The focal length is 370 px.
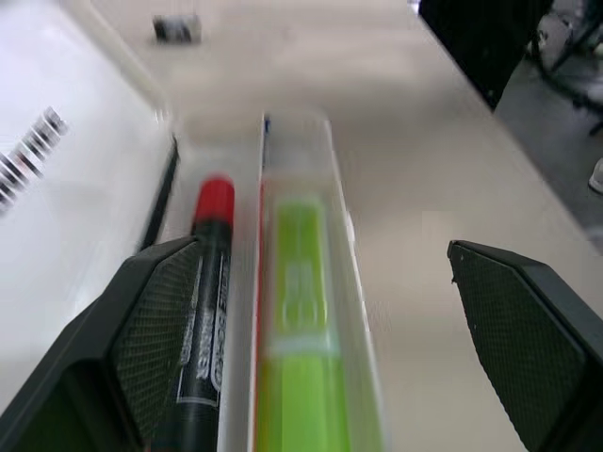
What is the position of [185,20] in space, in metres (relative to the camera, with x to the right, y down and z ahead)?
(-0.103, -0.186, 0.328)

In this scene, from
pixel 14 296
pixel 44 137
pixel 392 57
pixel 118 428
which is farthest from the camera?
pixel 392 57

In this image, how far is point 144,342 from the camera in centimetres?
6.6

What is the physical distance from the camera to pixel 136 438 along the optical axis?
6.5 centimetres

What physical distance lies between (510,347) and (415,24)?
37.8 centimetres

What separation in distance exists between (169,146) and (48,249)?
10.4 cm

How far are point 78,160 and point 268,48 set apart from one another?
22.4cm

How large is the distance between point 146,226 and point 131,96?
78mm

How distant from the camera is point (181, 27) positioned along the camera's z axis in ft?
1.074

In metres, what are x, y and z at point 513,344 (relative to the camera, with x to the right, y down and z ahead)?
(0.042, 0.023, 0.073)

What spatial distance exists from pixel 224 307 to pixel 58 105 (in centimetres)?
10.6

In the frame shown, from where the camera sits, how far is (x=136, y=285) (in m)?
0.068

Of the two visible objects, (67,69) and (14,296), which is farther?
(67,69)

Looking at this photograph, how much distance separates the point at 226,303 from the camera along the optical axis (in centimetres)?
14.6

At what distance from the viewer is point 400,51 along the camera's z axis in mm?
324

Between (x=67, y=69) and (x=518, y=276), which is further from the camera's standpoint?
(x=67, y=69)

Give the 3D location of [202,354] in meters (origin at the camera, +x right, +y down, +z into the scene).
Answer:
(-0.032, 0.041, 0.121)

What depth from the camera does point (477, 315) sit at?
88 millimetres

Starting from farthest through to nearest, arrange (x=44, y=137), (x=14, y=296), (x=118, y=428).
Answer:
(x=44, y=137), (x=14, y=296), (x=118, y=428)

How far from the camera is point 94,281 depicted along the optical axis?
0.463 feet

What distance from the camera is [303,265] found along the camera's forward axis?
152 millimetres

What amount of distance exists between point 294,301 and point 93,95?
0.133m

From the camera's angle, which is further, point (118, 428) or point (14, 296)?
point (14, 296)
